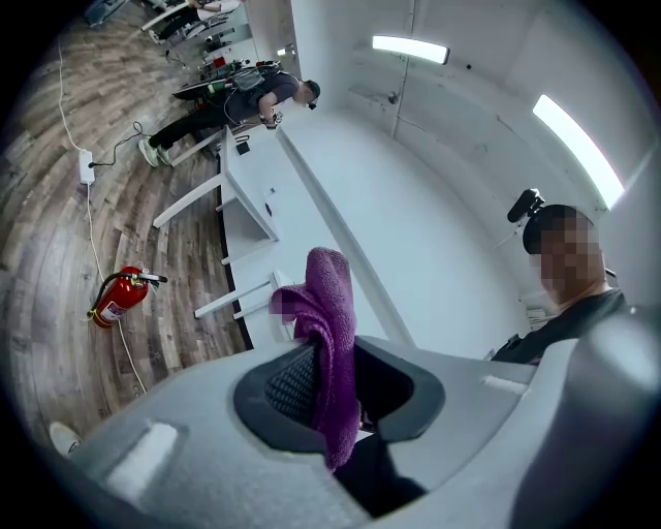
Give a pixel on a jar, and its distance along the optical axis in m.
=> I'd need a view that shows the jar, and this one doesn't.
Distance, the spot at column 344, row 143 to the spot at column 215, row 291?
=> Around 2.61 m
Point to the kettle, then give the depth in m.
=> I don't see a kettle.
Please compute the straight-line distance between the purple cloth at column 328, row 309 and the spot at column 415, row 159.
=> Around 2.67 m
